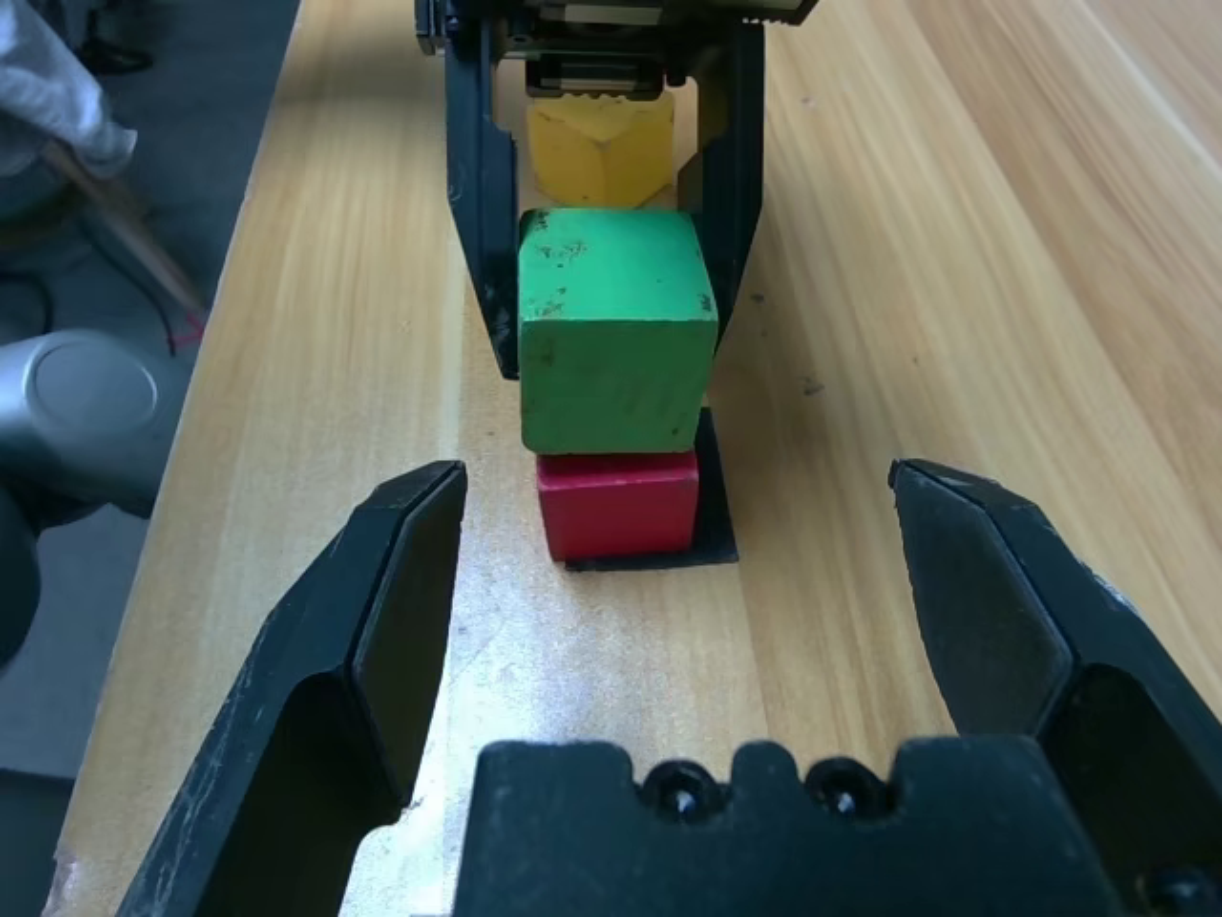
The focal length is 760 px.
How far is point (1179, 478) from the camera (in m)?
0.220
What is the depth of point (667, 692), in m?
0.189
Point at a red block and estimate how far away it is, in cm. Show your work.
Location: (615, 501)
Edges: (541, 509), (698, 504)
Span in the image = √((698 − 541)² + (509 − 504)²) = 157 px
Physical span ≈ 3.9 cm
Depth = focal length × physical span / span in the image = 760 × 3.9 / 157 = 18.9 cm
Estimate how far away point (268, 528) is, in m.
0.216
